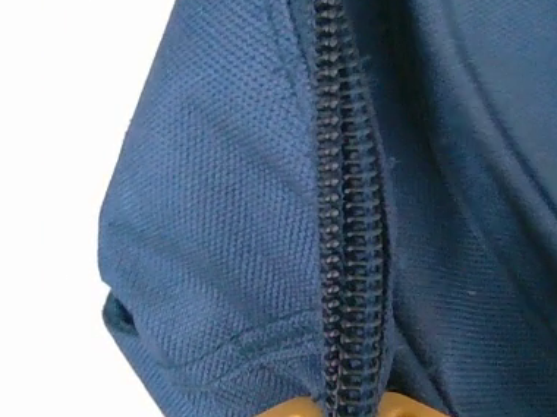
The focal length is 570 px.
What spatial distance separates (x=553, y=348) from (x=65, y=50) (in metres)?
0.146

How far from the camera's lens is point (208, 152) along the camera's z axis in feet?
0.315

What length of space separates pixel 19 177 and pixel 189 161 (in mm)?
86

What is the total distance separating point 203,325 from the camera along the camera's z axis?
0.104 meters

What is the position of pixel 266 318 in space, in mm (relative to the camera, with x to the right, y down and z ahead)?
(-2, 19, 99)

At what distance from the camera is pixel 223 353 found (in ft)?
0.339

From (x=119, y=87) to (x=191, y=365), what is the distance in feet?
0.294

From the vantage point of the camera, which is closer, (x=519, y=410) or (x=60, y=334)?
(x=519, y=410)

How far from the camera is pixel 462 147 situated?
0.118 metres

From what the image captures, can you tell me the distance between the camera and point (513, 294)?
119 millimetres

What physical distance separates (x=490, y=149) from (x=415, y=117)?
1.7cm

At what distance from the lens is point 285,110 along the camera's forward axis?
3.48 inches

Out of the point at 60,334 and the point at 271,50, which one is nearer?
the point at 271,50

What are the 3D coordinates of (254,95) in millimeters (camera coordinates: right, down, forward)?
(-4, -17, 90)

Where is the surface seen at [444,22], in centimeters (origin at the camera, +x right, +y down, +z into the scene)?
(3.4, -3.9, 11.6)

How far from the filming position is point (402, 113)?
0.120 metres

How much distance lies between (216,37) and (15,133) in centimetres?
9.4

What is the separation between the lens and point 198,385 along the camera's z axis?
0.106m

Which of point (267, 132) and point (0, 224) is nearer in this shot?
point (267, 132)

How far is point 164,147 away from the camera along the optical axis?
9.9 centimetres

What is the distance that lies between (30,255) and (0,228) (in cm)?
1.0
